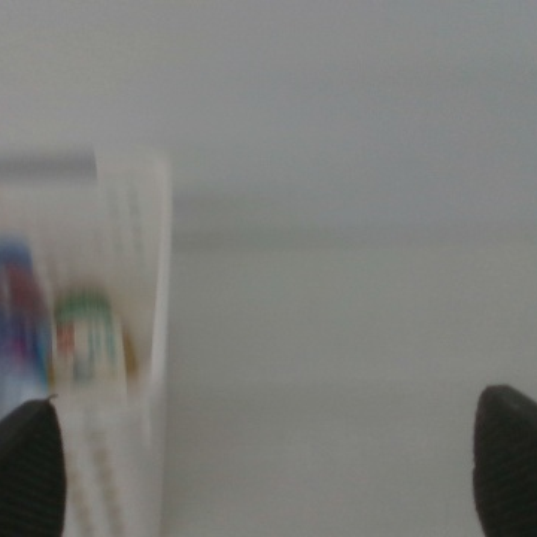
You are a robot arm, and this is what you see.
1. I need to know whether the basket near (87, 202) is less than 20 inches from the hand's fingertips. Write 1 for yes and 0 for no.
1
